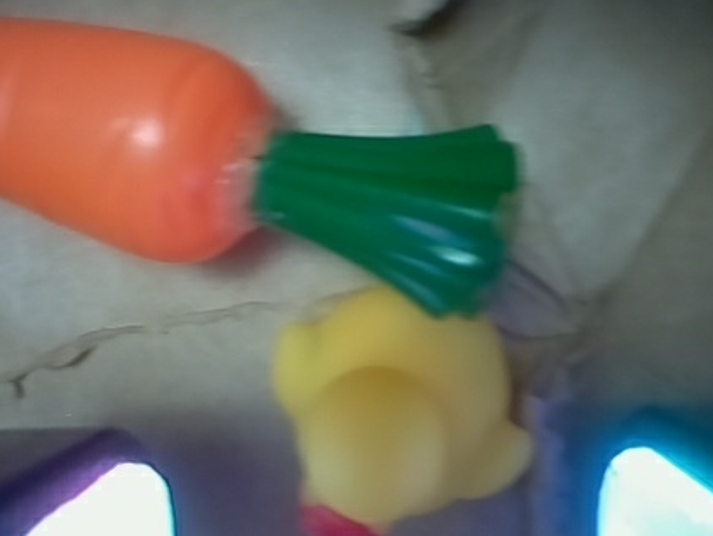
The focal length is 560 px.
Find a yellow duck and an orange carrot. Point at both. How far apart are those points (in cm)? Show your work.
Yellow duck: pixel (391, 391), depth ≈ 6.5 cm
Orange carrot: pixel (124, 134), depth ≈ 6.6 cm
Offset in the image plane ≈ 4.4 cm
Depth offset = 6.6 − 6.5 = 0.1 cm
Straight-line distance = √(offset in the image plane² + depth offset²) = √(4.4² + 0.1²) = 4.4 cm
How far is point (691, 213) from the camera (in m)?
0.08
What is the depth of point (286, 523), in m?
0.09
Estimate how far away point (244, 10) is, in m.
0.09
